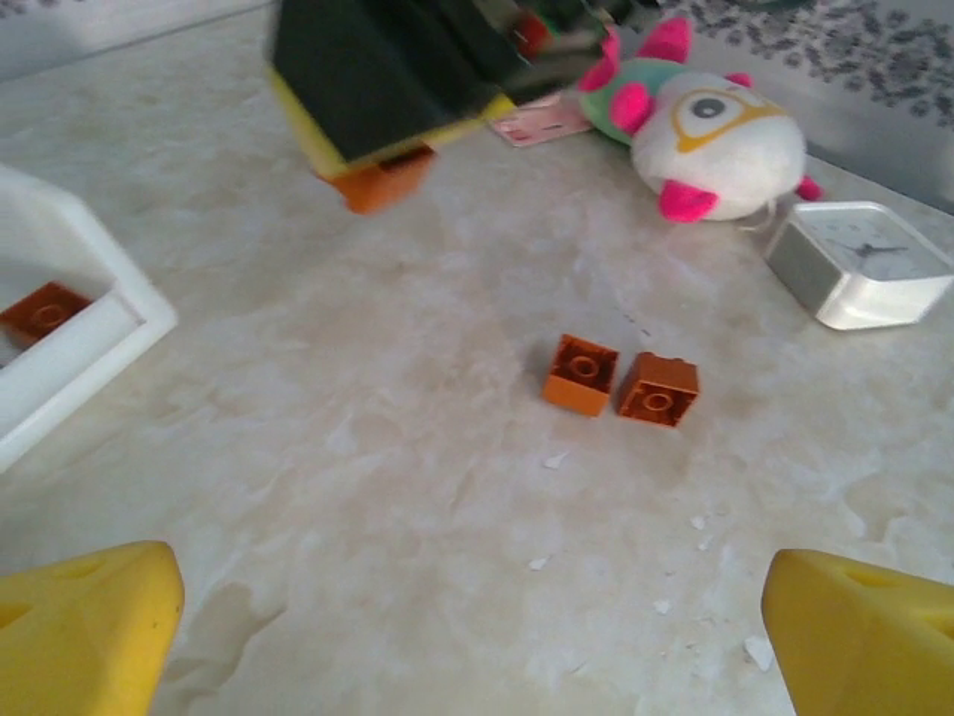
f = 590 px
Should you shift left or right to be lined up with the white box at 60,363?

From what I can see, left.

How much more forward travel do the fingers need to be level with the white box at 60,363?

5.5 inches more.

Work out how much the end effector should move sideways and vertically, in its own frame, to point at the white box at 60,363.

Move 6.6 inches to the left and 1.2 inches down.

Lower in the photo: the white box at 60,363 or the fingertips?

In the photo, the fingertips appear lower than the white box at 60,363.

